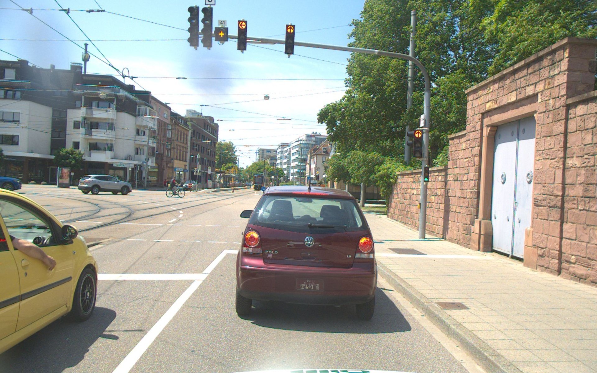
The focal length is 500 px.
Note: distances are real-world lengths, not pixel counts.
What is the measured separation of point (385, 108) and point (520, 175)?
14.5 meters

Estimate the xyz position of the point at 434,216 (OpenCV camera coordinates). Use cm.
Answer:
(425, 102, 1627)

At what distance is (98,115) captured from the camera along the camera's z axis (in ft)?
225

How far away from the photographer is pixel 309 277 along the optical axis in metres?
5.29

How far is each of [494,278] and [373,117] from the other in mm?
19098

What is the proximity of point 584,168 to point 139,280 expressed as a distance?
713 cm

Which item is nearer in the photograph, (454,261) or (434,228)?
(454,261)

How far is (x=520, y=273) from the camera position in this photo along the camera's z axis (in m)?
8.65

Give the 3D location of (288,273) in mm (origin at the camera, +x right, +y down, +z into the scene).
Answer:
(-154, 900, 5243)

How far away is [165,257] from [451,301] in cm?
581

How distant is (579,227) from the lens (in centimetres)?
809

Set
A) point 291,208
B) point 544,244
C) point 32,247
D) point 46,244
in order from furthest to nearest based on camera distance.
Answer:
point 544,244
point 291,208
point 46,244
point 32,247

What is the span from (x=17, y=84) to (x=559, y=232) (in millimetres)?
70144

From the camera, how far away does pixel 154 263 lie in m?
9.20

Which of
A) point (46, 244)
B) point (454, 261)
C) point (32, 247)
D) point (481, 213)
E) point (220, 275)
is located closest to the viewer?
point (32, 247)

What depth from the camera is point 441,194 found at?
15570 mm

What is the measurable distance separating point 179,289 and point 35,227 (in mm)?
2200

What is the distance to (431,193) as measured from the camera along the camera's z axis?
54.9 ft

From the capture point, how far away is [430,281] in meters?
7.66

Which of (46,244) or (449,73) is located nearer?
(46,244)

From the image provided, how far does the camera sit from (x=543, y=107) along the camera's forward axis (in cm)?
937

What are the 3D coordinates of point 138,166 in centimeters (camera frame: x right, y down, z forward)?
(-2299, -221, 6985)

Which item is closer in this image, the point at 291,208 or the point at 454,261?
the point at 291,208
